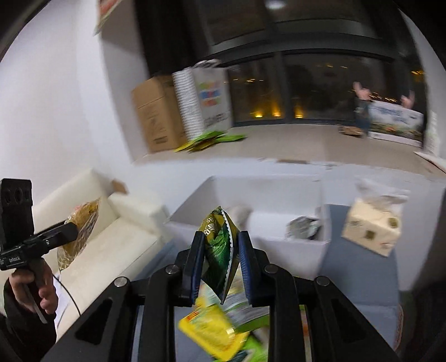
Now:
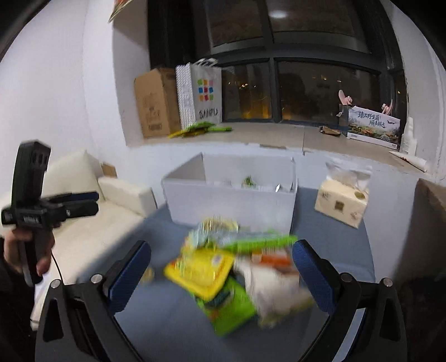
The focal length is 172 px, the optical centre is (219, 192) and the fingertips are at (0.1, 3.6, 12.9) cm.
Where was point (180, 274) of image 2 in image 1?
[195, 330]
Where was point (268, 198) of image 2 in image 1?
[295, 247]
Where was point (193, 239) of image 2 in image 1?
[208, 293]
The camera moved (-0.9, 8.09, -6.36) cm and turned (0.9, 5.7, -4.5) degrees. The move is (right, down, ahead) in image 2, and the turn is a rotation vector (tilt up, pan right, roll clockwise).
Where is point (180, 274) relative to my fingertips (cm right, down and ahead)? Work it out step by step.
In image 1: (195, 330)
Lens distortion: too large to triangulate
Depth by eye ≈ 26.2 cm
Right of the camera ≈ -6.7 cm
Down from the camera ≈ 13.9 cm
Offset = (right, down, depth) - fingertips = (-6.7, 13.9, 26.2) - (0.1, 3.6, 12.9) = (-6.8, 10.3, 13.3) cm
Between the fingers? no
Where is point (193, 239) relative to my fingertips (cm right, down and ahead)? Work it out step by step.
In image 1: (208, 293)
Lens distortion: too large to triangulate
Depth by eye ≈ 29.5 cm
Right of the camera ≈ -4.7 cm
Down from the camera ≈ 8.4 cm
Offset = (right, down, depth) - fingertips = (-4.7, 8.4, 29.5) - (0.1, 3.6, 12.9) = (-4.8, 4.8, 16.6) cm
Between the fingers? no
